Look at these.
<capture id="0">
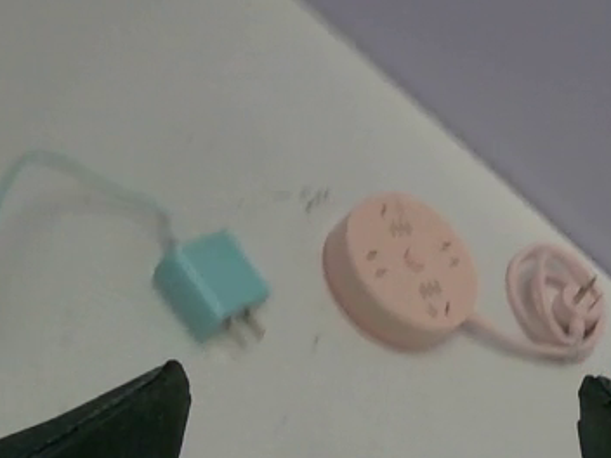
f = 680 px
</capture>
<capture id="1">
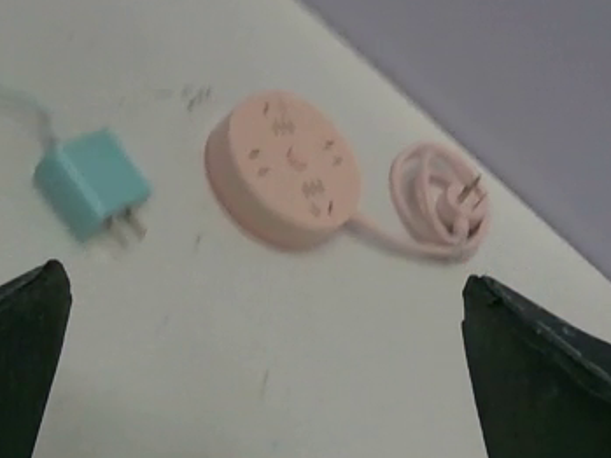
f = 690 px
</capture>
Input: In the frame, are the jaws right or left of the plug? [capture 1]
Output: Right
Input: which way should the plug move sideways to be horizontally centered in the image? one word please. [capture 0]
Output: Right
